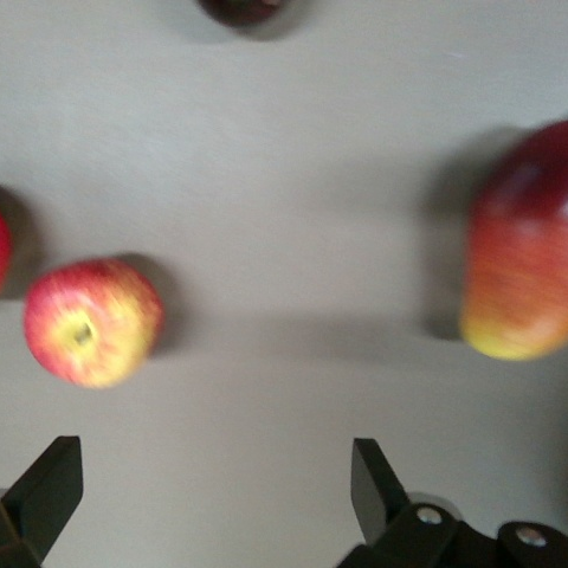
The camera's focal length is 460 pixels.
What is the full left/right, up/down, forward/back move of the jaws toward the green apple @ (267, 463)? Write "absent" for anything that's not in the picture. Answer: absent
